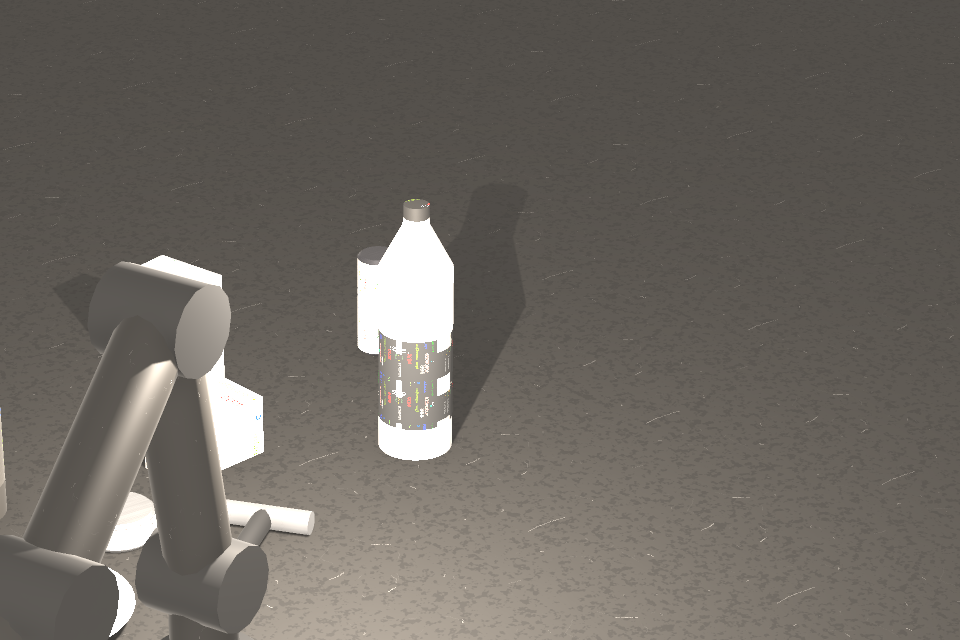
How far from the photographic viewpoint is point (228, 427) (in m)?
3.15

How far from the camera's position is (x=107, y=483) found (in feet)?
7.72

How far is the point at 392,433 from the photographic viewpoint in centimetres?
318.8

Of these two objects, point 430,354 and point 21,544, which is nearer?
point 21,544

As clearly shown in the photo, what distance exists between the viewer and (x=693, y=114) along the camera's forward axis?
4.24 meters

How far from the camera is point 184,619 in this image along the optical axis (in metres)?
2.68

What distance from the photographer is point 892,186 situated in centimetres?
398.1

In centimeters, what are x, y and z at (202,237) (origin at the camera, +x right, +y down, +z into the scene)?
(-38.9, -11.6, 377.4)

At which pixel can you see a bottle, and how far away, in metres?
[415, 340], 3.125 metres

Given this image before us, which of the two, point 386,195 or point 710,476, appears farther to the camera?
point 386,195

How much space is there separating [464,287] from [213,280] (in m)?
0.52

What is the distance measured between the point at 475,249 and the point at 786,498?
0.79 meters

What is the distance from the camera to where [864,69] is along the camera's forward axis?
4434 mm

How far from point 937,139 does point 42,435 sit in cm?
159.2

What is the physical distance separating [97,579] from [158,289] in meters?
0.33

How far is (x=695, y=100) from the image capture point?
429.2 cm

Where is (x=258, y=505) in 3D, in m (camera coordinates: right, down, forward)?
(-0.250, 0.209, 3.036)

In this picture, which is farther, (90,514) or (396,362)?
(396,362)
